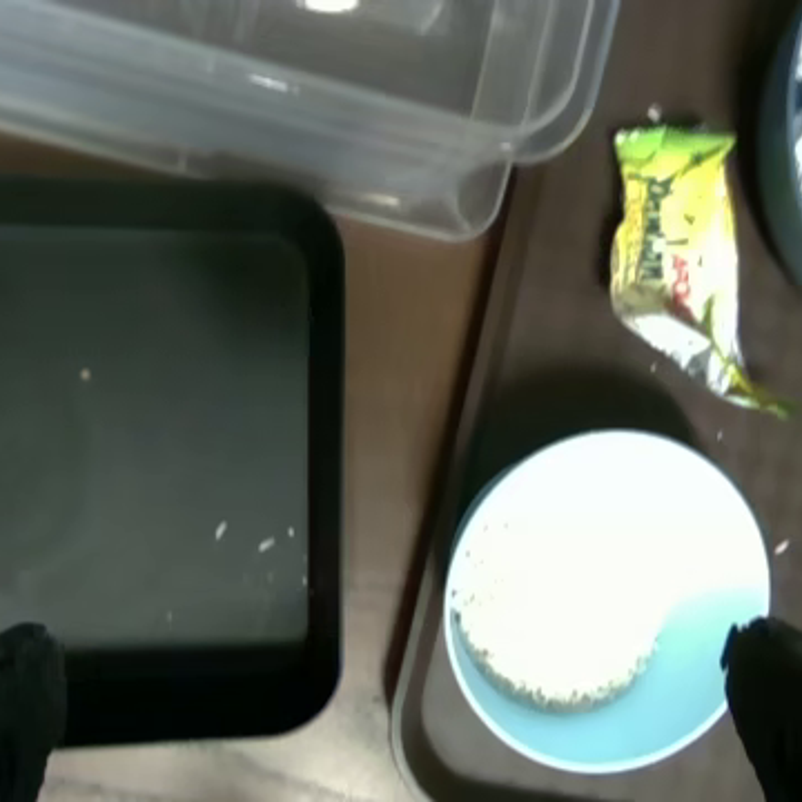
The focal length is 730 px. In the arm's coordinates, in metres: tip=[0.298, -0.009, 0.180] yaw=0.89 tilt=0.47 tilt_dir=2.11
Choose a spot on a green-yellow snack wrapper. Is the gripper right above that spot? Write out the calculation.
Green-yellow snack wrapper: pixel (676, 243)
Spot straight below the gripper: (306, 481)
Gap right in the image ≈ 0.144 m
Gap up in the image ≈ 0.094 m
Image right, in the arm's axes = (cos(yaw), sin(yaw)) = (cos(0.89), sin(0.89)) = (0.629, 0.777)
Image up, in the arm's axes = (-sin(yaw), cos(yaw)) = (-0.777, 0.629)
Move = gap right × image right + gap up × image up = 0.144 × (0.629, 0.777) + 0.094 × (-0.777, 0.629) = (0.018, 0.171) m
New position = tip + move = (0.298, -0.009) + (0.018, 0.171) = (0.316, 0.162) m
Distance to move = √(0.018² + 0.171²) = 0.172 m
Lined up (within 0.02 m)? 0.172 ≥ 0.02, so no
